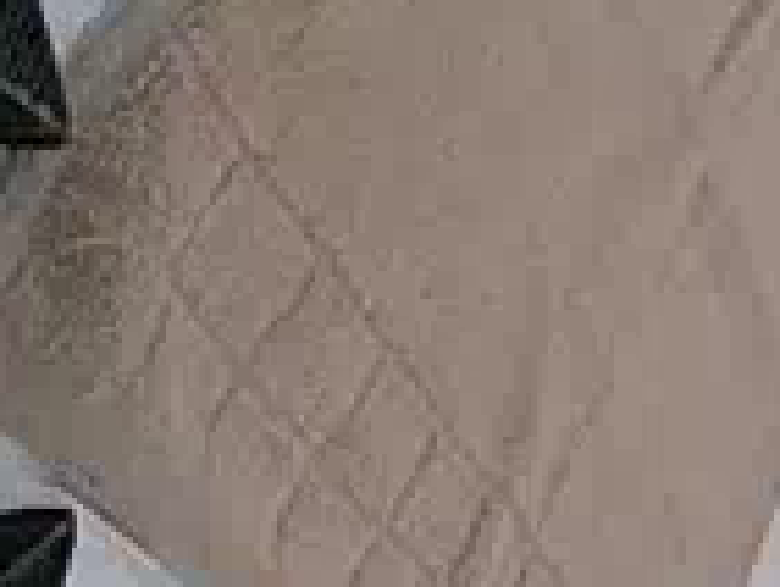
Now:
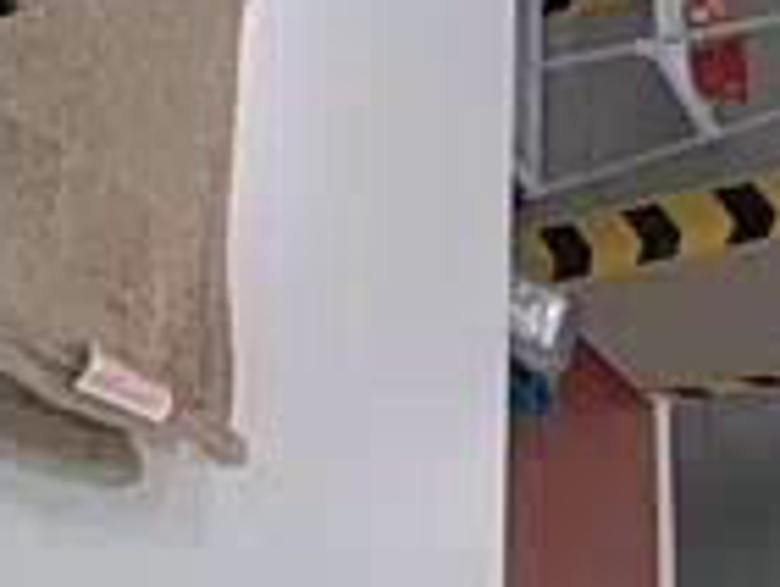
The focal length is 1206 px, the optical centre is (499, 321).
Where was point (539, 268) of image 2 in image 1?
hidden
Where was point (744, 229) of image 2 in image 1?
out of view
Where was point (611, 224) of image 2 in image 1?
out of view
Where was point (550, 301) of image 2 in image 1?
hidden
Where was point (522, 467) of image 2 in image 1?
out of view
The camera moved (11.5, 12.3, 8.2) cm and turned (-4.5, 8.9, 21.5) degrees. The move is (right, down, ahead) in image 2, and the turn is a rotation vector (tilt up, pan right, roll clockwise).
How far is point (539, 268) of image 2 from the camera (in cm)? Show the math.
In image 1: hidden, so can't triangulate
Depth ≈ 249.5 cm
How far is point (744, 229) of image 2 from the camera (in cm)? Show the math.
In image 1: out of view, so can't triangulate
Depth ≈ 230.5 cm
